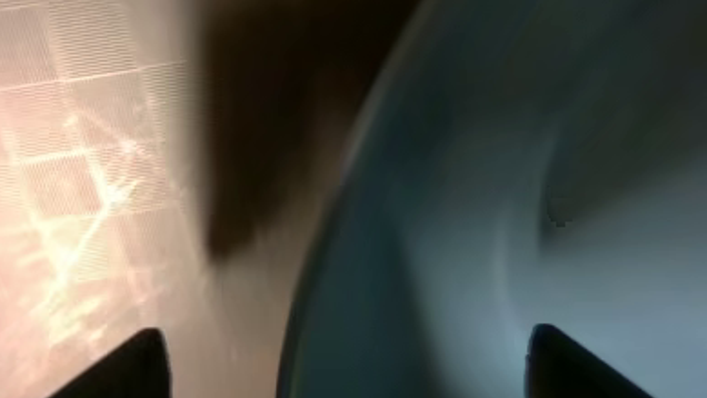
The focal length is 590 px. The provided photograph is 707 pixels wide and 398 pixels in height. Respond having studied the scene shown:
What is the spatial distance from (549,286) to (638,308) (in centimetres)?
2.2

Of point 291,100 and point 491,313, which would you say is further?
point 491,313

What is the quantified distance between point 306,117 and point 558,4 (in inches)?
1.85

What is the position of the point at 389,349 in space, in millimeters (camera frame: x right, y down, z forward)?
(7, 30, 122)

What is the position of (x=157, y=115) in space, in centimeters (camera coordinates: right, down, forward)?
(-3.4, -1.5, 10.0)

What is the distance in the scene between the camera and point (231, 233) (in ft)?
0.369

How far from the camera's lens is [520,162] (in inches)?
4.37

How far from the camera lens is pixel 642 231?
0.398ft

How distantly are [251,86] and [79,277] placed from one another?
0.051 meters

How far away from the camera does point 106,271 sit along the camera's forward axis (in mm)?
113

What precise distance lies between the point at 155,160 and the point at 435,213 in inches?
2.05

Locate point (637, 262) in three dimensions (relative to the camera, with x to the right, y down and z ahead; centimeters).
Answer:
(5.8, 1.3, 12.4)

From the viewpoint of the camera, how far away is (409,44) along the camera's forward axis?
99 millimetres

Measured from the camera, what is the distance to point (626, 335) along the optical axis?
0.432ft

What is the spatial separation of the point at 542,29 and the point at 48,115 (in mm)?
85

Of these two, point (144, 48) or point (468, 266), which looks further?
point (468, 266)

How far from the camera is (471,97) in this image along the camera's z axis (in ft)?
0.338

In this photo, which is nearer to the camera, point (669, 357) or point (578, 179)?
point (578, 179)

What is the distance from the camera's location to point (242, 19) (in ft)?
0.311

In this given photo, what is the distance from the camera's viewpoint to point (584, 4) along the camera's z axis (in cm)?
9.9
